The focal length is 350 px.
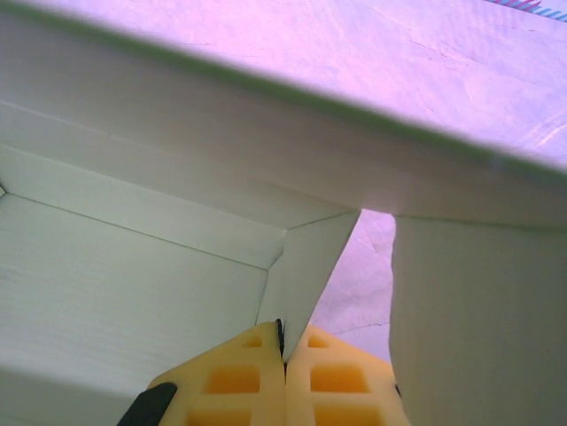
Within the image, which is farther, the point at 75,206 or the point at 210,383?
the point at 75,206

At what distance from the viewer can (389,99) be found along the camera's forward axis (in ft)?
0.856

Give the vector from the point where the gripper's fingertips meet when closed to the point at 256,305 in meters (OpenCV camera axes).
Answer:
(-0.013, 0.011, 0.083)

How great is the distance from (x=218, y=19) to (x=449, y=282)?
267 millimetres

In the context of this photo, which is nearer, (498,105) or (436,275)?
(436,275)

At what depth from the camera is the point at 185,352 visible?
16.1 centimetres

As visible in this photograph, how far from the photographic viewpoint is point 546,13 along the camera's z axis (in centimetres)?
39.3

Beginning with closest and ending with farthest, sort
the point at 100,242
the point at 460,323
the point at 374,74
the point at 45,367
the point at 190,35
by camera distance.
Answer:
the point at 460,323 < the point at 45,367 < the point at 100,242 < the point at 190,35 < the point at 374,74

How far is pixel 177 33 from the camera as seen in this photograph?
0.809 feet

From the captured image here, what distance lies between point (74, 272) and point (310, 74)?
0.656ft

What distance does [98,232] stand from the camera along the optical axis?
177 mm

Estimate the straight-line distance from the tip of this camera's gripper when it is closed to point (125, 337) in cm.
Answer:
10.0

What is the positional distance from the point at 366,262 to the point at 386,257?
14mm

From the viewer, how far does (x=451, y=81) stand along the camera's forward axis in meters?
0.286

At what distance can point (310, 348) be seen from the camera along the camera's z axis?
76 mm

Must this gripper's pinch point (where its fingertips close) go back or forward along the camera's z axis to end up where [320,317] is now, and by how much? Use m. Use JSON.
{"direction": "forward", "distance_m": 0.089}

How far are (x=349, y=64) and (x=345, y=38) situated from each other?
0.096 ft

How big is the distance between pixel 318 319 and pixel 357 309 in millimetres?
23

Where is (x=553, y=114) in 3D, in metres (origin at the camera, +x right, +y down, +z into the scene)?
(0.233, -0.085, 0.294)

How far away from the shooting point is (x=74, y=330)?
156mm

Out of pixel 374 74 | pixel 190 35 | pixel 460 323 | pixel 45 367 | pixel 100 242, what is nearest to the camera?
pixel 460 323

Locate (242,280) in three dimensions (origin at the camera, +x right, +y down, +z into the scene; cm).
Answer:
(-1.9, 3.4, 18.0)

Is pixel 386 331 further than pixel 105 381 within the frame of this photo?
Yes

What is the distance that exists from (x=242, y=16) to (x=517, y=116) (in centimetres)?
23.7

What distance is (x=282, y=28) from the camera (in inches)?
10.65

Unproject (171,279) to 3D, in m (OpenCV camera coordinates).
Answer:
(-0.054, 0.032, 0.174)

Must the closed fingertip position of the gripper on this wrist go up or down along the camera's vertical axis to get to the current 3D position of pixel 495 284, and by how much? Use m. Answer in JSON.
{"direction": "up", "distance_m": 0.024}
